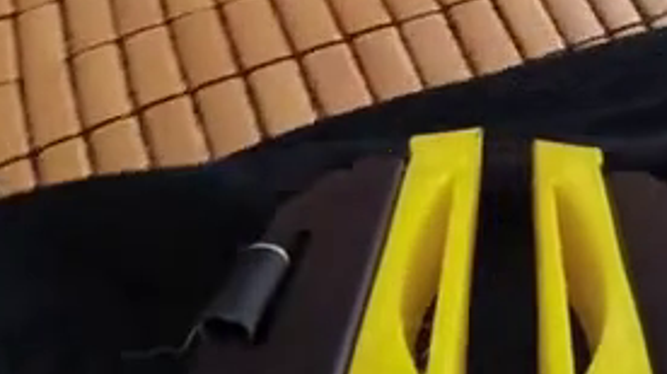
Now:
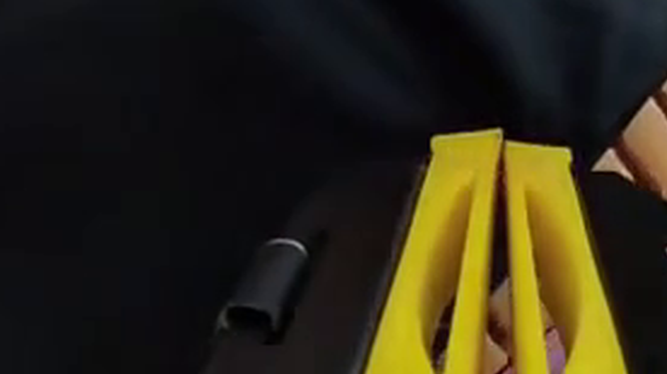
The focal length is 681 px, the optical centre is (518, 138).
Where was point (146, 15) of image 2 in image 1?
out of view
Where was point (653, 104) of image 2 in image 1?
out of view
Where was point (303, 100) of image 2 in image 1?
out of view
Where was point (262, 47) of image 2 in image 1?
out of view
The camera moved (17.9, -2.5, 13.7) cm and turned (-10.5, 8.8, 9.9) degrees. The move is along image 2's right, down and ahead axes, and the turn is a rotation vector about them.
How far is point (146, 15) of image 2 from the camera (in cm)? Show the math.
In image 1: out of view, so can't triangulate
Estimated depth ≈ 19.9 cm
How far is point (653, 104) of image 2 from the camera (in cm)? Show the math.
In image 1: out of view, so can't triangulate
Estimated depth ≈ 25.5 cm
